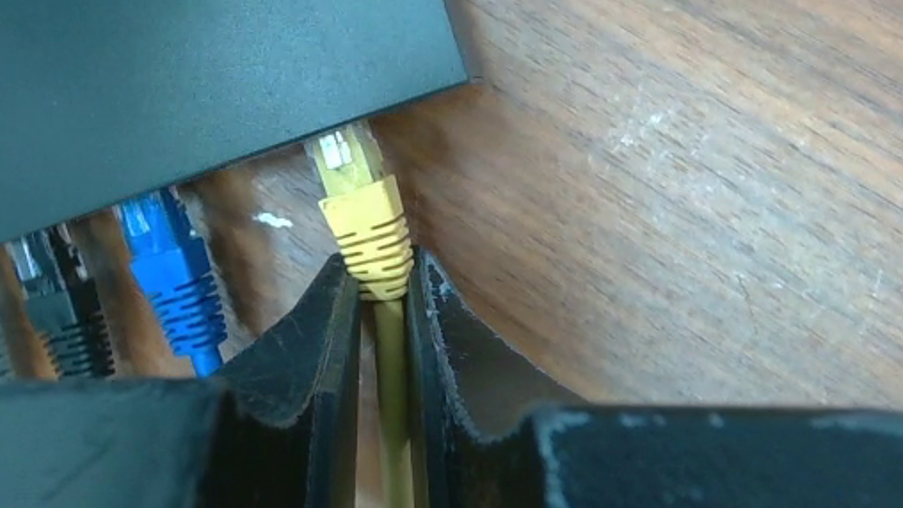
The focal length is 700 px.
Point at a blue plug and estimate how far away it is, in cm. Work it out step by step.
Position in the image: (171, 269)
Edges: (147, 294), (211, 273)
Span in pixels = sqrt((211 - 147)^2 + (294 - 273)^2) = 67 px
Actual span: about 1.3 cm
Depth = focal length * actual span / span in pixels = 700 * 1.3 / 67 = 13.6 cm
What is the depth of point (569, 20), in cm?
14.5
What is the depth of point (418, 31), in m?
0.121
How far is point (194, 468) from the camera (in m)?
0.036
